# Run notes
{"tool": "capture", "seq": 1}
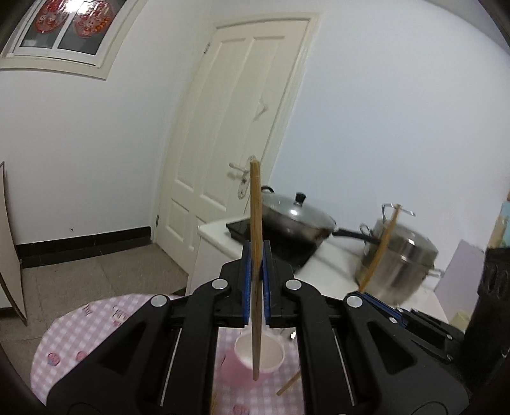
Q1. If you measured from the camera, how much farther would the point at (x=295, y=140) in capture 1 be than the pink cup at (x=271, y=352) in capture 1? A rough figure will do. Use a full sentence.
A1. Behind the pink cup at (x=271, y=352) in capture 1, at a greater camera distance, sits the point at (x=295, y=140) in capture 1, by 71 centimeters.

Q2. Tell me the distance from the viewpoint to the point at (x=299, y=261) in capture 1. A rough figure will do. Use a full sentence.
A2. Measured from the camera, the point at (x=299, y=261) in capture 1 is 55 centimeters away.

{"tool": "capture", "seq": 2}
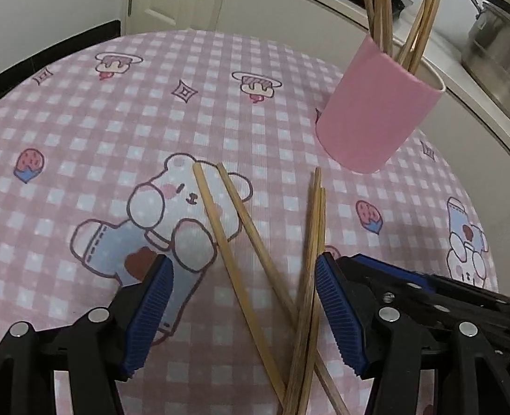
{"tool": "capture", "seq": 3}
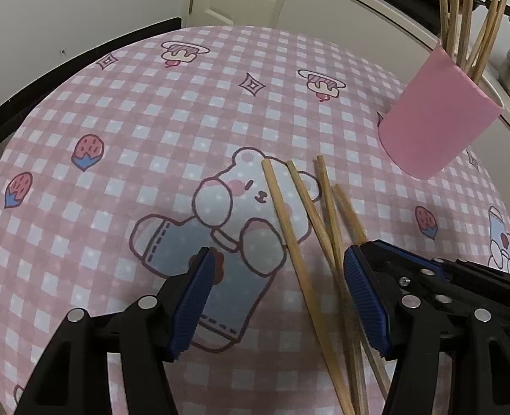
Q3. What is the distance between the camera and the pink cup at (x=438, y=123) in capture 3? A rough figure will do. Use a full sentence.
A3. The pink cup at (x=438, y=123) in capture 3 is at a depth of 16 centimeters.

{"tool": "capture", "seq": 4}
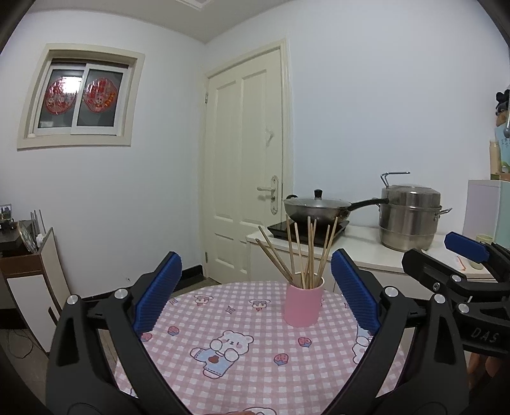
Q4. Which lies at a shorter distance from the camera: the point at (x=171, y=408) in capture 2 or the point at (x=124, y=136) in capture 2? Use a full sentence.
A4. Of the point at (x=171, y=408) in capture 2 and the point at (x=124, y=136) in capture 2, the shallower in depth is the point at (x=171, y=408) in capture 2.

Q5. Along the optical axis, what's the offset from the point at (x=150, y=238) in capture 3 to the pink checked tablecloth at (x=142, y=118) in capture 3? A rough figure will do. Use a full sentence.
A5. Subtracting the depth of the point at (x=150, y=238) in capture 3 from that of the pink checked tablecloth at (x=142, y=118) in capture 3 gives 4 centimeters.

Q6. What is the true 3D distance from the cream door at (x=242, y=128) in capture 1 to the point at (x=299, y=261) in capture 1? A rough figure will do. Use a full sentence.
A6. distance from the cream door at (x=242, y=128) in capture 1 to the point at (x=299, y=261) in capture 1 is roughly 84 centimeters

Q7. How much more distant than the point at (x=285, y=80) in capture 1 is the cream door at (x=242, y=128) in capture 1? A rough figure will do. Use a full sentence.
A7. Taking the point at (x=285, y=80) in capture 1 as the reference, the cream door at (x=242, y=128) in capture 1 is farther away by 15 centimeters.

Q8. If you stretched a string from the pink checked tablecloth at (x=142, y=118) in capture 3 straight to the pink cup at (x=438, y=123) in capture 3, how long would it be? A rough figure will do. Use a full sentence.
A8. The real-world distance between the pink checked tablecloth at (x=142, y=118) in capture 3 and the pink cup at (x=438, y=123) in capture 3 is approximately 23 centimeters.

